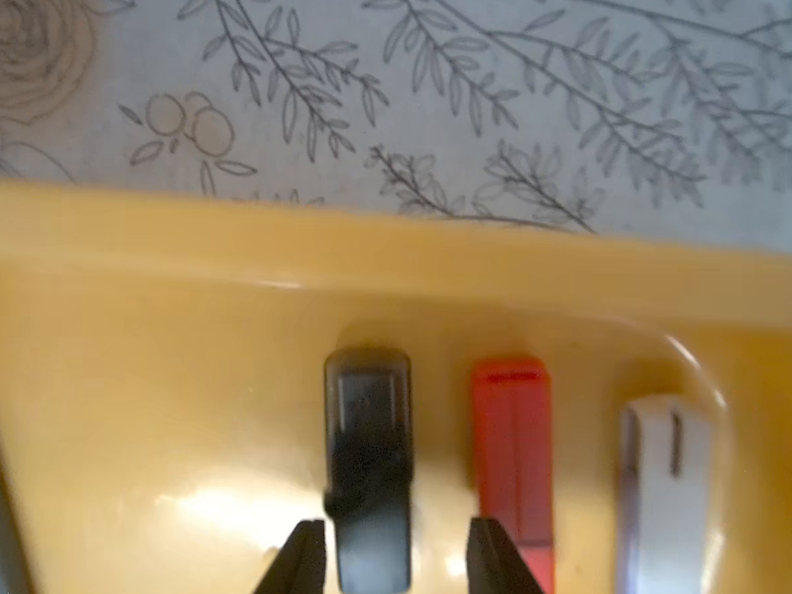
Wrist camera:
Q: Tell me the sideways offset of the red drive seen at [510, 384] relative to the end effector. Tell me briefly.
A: Close to 2.4 centimeters to the right.
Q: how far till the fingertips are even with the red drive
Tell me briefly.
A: Around 1.6 centimeters forward.
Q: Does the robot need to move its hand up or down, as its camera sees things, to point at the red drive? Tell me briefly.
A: Up, in the image.
